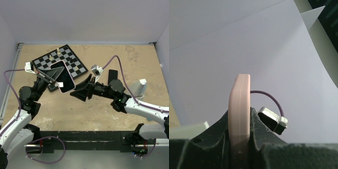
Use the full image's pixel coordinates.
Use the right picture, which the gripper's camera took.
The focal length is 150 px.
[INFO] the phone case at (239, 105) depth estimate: 3 inches
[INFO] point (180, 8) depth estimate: 25 inches
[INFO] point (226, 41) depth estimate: 36 inches
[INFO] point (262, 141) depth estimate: 3 inches
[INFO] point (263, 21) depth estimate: 37 inches
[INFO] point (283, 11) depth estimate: 38 inches
